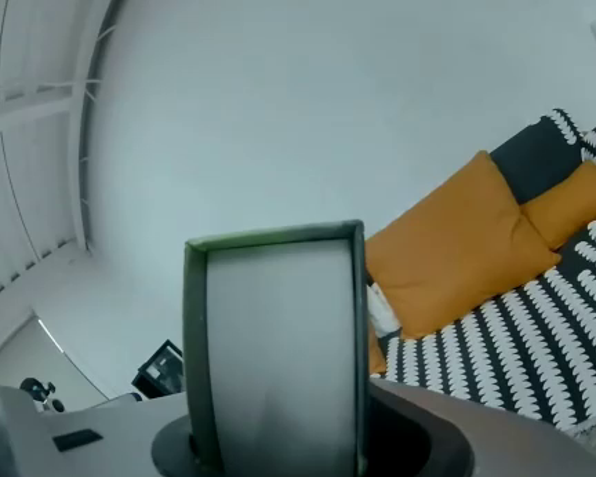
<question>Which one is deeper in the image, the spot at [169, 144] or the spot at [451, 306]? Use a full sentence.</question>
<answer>Out of the spot at [451, 306] and the spot at [169, 144], the one further from the camera is the spot at [169, 144].</answer>
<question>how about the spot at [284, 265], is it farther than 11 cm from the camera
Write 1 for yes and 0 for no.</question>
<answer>0</answer>
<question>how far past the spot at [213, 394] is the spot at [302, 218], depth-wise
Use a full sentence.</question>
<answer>Depth-wise, the spot at [302, 218] exceeds the spot at [213, 394] by 83.7 cm.</answer>
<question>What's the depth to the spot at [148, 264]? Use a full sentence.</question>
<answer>From the lens, the spot at [148, 264] is about 155.1 cm away.</answer>
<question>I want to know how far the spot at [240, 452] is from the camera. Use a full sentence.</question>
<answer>The image puts the spot at [240, 452] at a depth of 6.1 cm.</answer>
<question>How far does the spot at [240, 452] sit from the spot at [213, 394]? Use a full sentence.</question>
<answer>A string stretched from the spot at [213, 394] to the spot at [240, 452] would measure 3.1 cm.</answer>
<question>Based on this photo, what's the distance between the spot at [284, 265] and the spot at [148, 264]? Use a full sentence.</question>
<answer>The Euclidean distance from the spot at [284, 265] to the spot at [148, 264] measures 194.0 cm.</answer>
